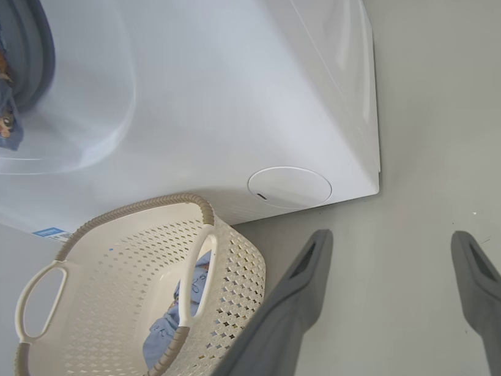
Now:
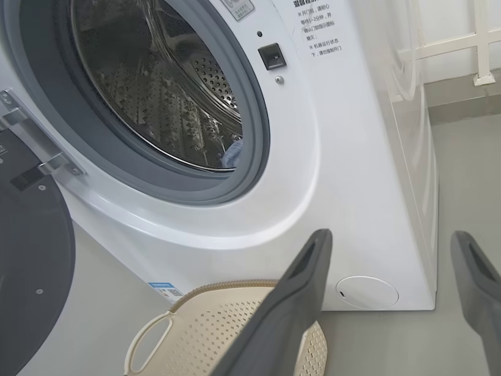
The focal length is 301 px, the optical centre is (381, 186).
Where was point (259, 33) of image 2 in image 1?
out of view
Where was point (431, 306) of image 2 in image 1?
[375, 190]
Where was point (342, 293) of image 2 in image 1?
[261, 194]
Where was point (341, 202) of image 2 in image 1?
[182, 58]
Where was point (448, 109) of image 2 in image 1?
out of view
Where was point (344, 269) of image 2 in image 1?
[251, 163]
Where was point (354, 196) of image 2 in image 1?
[197, 43]
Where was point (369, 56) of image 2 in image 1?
out of view
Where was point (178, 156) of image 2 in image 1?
out of view
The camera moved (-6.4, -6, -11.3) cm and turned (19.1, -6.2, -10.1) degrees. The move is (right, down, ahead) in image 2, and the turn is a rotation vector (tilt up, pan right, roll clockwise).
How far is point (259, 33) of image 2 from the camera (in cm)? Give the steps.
Same point in image 1: out of view, so can't triangulate
Estimated depth ≈ 28.2 cm
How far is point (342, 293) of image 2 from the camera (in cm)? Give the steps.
Same point in image 1: (261, 194)
Lens distortion: small
With the camera's turn undone = (261, 194) rotated by (-19.1, 6.2, 10.1) degrees = (284, 277)
Disparity in x = 284 - 342 = -58 px
Pixels from centre = 284 - 381 = -97 px
Depth = (focal length * move right - pixels from centre * move ahead) / disparity = (301 * (-6.4) - (-97) * (-11.3)) / (-58) = (-1926.4 - 1096.1) / (-58) = -3022.5 / (-58) = 52.1 cm
